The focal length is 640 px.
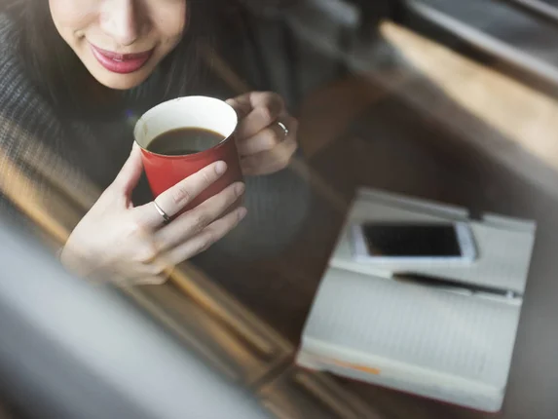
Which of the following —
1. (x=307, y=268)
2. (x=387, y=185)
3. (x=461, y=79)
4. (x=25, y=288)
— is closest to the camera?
(x=25, y=288)

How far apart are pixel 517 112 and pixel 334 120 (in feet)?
0.93

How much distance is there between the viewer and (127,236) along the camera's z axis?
0.47 metres

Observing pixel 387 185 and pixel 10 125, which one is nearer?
pixel 10 125

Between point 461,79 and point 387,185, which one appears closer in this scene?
point 387,185

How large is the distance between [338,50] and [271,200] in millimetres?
598

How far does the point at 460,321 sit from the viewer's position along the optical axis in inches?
25.4

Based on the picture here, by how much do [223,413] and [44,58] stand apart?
297mm

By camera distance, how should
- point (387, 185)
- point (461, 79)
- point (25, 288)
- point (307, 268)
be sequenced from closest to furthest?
point (25, 288) → point (307, 268) → point (387, 185) → point (461, 79)

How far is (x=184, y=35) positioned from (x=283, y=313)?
30 centimetres

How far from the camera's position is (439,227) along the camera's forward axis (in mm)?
715

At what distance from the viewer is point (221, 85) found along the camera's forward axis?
1.88 feet

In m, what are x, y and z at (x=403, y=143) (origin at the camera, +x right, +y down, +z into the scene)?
(0.17, -0.09, 0.90)

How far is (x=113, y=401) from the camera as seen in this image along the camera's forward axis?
0.45 m

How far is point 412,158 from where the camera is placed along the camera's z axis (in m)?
0.87

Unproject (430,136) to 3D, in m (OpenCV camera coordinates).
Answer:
(0.22, -0.10, 0.93)

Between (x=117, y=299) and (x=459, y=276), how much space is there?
0.37 metres

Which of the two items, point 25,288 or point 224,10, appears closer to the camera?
point 25,288

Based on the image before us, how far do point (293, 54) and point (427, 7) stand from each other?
0.77ft

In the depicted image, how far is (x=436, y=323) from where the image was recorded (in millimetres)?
644

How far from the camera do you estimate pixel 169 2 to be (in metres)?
0.49

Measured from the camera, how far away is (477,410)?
0.61 m

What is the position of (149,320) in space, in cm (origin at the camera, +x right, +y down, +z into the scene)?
(-10, 9, 51)
